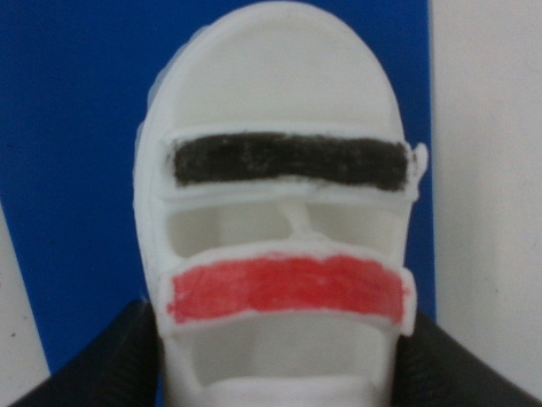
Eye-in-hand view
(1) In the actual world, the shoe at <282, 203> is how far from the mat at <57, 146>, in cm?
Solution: 7.3 centimetres.
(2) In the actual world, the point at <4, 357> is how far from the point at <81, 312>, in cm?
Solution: 2.5 centimetres.
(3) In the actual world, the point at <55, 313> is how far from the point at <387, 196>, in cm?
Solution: 10.1 centimetres.
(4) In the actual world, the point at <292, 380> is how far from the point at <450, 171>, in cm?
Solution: 7.9 centimetres.
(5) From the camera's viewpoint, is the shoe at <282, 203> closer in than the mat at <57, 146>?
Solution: Yes.
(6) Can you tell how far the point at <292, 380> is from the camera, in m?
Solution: 0.095 metres.
